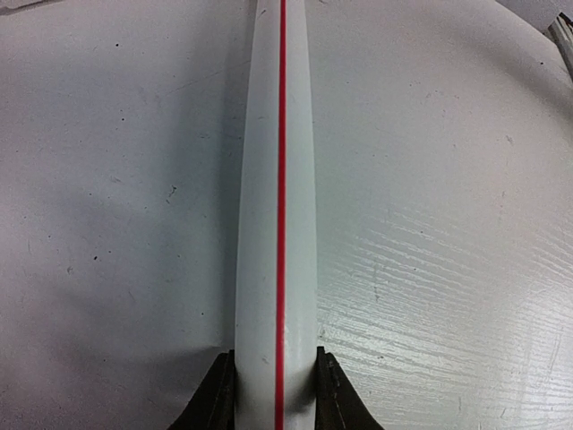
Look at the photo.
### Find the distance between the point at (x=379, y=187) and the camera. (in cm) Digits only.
12.6

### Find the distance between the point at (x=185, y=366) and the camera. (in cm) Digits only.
9.5

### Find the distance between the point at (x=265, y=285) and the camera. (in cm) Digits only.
8.9

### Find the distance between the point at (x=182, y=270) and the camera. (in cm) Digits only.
10.6

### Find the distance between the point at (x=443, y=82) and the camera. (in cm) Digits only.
15.6

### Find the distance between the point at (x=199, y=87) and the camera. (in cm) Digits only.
13.3

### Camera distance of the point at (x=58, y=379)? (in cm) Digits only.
8.5

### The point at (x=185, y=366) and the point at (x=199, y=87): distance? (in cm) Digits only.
12.0

